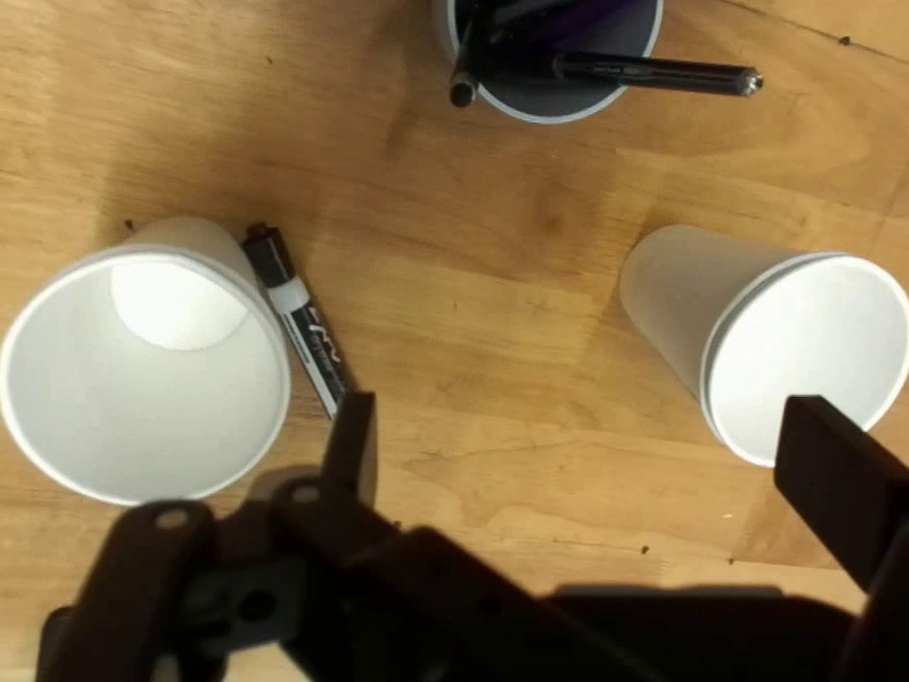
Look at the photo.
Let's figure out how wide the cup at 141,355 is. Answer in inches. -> roughly 3.5 in
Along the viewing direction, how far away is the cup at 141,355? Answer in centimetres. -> 33.0 cm.
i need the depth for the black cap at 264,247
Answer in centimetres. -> Close to 33.6 cm.
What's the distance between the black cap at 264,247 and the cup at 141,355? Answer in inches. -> 2.8 in or so.
